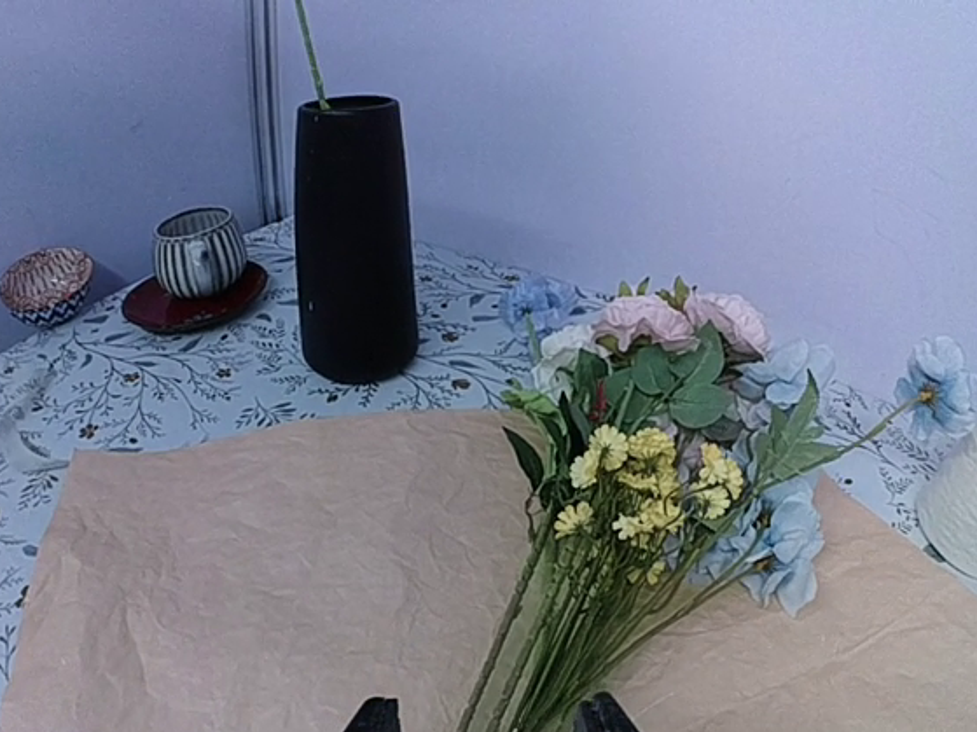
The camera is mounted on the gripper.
- Were the wrist camera rolled upside down about its lens axis, would the pale blue bloom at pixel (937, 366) show up to the left or right of the green leaf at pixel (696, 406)?
- left
- Suppose the black vase was accidentally set down in the green leaf's spot. To return it, should it go left or right in this view?
- left
- If a crop box centered on the black vase were slid until it was centered on the pale blue bloom, would it slide right or left?
- right
- When rendering a z-buffer whose values increase with distance from the camera, which has the larger value, the pale blue bloom or the black vase?
- the black vase
